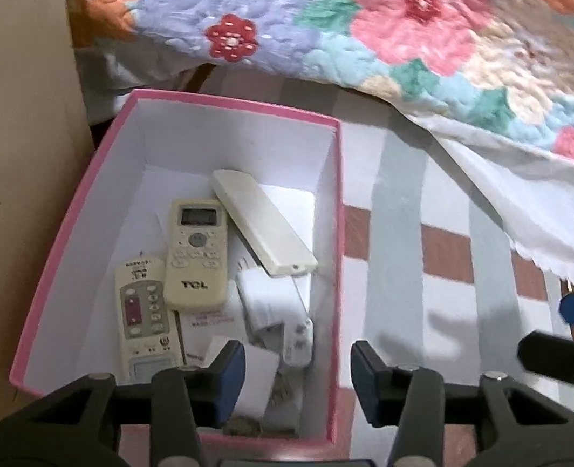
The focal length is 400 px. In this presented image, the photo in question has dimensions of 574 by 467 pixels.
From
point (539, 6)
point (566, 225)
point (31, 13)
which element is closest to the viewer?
point (31, 13)

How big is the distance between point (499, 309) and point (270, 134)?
313mm

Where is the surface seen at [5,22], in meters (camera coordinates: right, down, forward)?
(-0.159, -0.123, 0.164)

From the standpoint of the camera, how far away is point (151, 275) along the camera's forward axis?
34.3 cm

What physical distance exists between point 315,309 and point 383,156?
0.218m

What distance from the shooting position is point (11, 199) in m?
0.217

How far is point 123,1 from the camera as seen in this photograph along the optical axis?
10.62 inches

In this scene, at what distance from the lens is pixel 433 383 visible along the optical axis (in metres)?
0.087

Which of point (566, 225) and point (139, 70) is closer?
point (139, 70)

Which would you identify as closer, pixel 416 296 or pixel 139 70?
pixel 139 70

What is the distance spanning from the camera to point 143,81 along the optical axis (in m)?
0.374

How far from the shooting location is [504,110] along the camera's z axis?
38.8 centimetres

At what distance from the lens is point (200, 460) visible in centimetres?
6.0

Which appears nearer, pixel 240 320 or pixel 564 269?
pixel 240 320

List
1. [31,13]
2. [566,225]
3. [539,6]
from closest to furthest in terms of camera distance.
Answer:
1. [31,13]
2. [539,6]
3. [566,225]

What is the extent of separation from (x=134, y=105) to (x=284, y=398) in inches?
11.60

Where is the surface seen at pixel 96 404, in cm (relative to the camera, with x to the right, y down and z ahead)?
(-4.1, 3.6, 7.4)

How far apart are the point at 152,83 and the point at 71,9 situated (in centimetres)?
12.8

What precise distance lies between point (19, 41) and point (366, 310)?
0.361 m

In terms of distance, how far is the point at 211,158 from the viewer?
413mm

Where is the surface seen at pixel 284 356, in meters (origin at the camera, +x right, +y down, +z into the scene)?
(-0.002, 0.093, 0.300)

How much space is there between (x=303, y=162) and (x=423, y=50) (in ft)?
0.565

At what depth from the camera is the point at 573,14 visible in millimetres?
266
